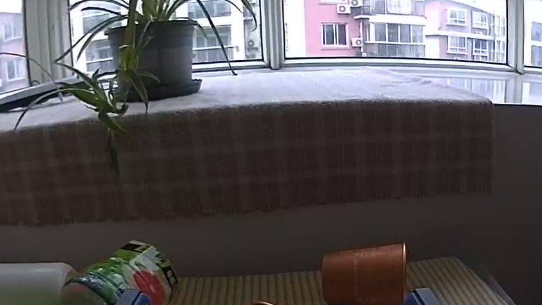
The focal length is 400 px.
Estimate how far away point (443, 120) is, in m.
0.462
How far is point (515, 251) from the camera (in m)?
0.544
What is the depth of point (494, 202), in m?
0.507
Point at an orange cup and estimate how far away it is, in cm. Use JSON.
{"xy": [362, 278], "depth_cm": 36.8}
